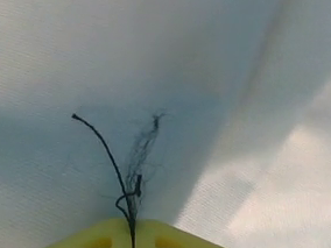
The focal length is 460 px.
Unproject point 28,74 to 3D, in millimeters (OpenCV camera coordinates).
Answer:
(-36, -13, 116)

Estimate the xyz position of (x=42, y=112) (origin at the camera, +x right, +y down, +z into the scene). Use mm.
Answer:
(-32, -3, 118)

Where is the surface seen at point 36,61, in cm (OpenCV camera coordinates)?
(-3.4, -1.6, 11.6)

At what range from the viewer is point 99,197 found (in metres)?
0.121

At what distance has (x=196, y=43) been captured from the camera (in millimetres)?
128

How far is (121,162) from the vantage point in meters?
0.120

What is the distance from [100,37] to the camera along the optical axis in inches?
4.71

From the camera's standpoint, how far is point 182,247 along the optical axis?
3.28 inches

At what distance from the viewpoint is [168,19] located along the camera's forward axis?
124 mm

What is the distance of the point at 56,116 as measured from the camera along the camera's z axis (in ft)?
0.389

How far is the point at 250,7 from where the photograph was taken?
0.432 ft

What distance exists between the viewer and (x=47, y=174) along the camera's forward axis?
0.389 ft
